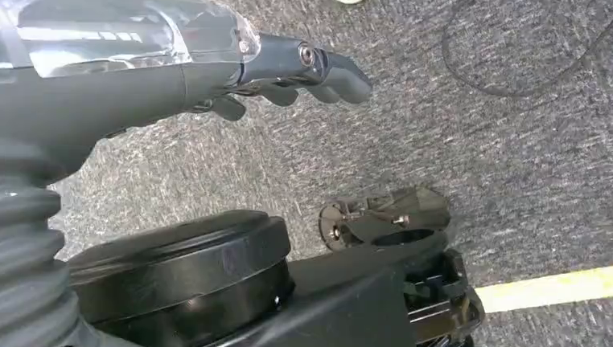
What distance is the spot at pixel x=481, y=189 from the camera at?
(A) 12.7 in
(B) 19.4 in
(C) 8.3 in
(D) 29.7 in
B
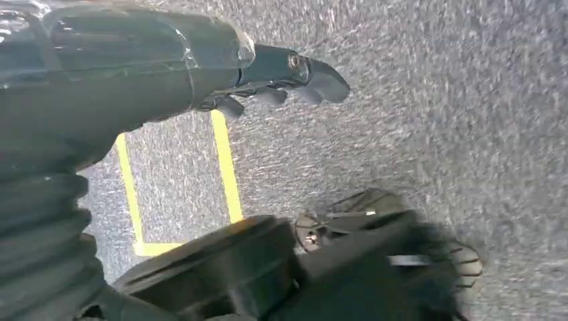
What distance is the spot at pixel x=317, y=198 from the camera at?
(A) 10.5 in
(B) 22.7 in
B
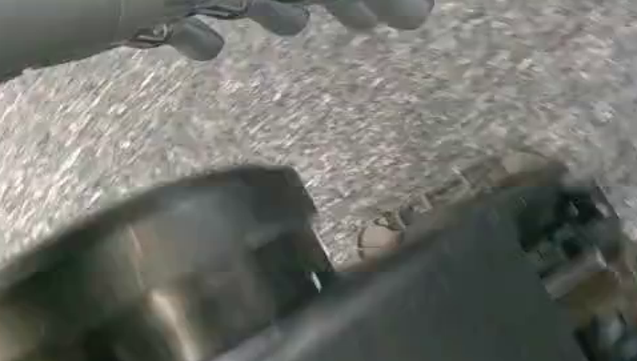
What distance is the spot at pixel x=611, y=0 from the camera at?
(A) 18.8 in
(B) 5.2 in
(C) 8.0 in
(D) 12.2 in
A
